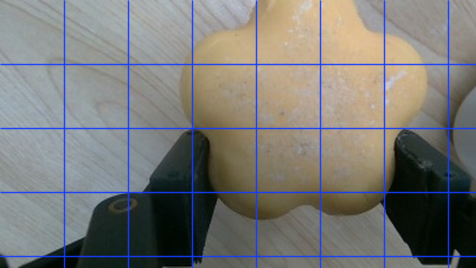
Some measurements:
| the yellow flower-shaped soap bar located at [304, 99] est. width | 2.4 inches |
